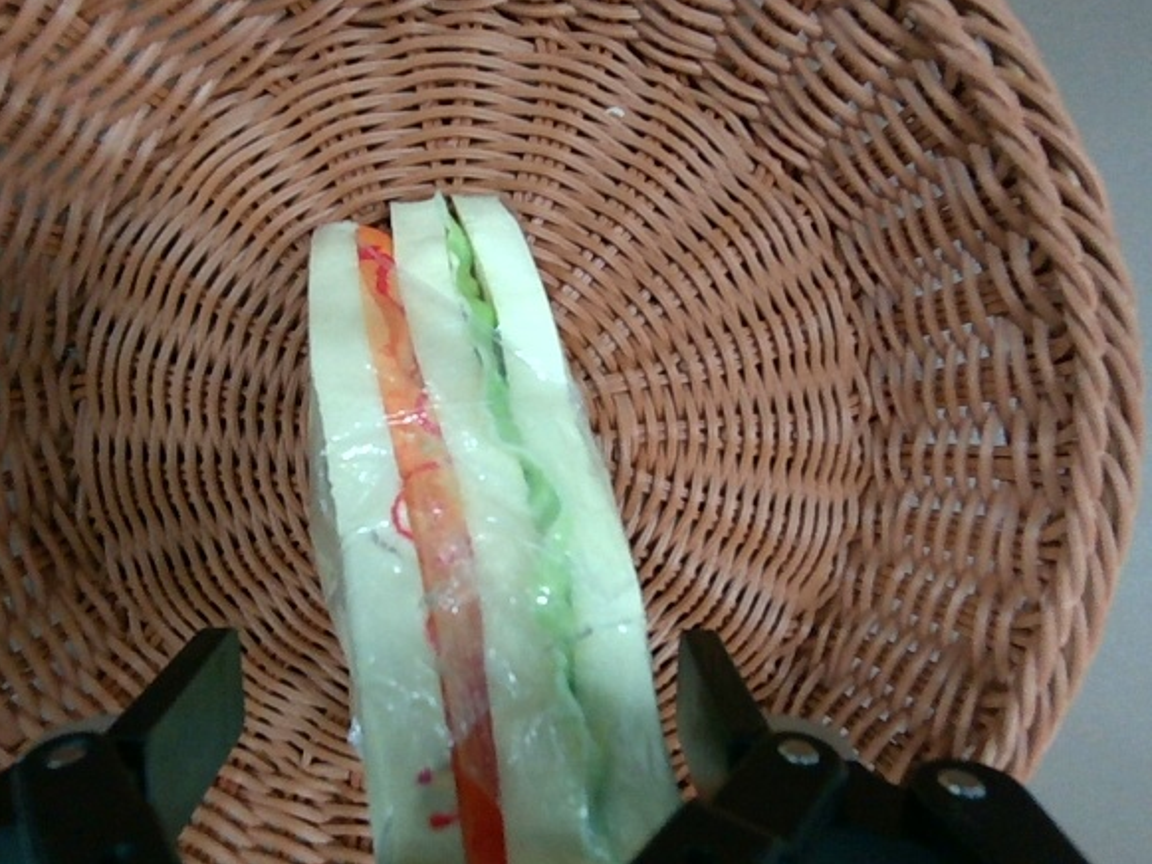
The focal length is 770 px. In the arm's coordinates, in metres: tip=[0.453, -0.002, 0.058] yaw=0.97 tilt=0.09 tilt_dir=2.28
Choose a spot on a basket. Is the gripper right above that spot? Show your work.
Basket: pixel (780, 143)
Going straight down, the gripper lands at: (465, 646)
Error right in the picture ~ 0.080 m
Error up in the picture ~ 0.115 m
Picture right, in the arm's axes = (cos(yaw), sin(yaw)) = (cos(0.97), sin(0.97)) = (0.565, 0.825)
Picture up, in the arm's axes = (-sin(yaw), cos(yaw)) = (-0.825, 0.565)
Move = error right * picture right + error up * picture up = 0.080 * (0.565, 0.825) + 0.115 * (-0.825, 0.565) = (-0.050, 0.131) m
Target = tip + move = (0.453, -0.002) + (-0.050, 0.131) = (0.403, 0.129) m
Length of the move = sqrt((-0.050)**2 + 0.131**2) = 0.140 m
Lined up (within 0.02 m)? 0.140 >= 0.02, so no
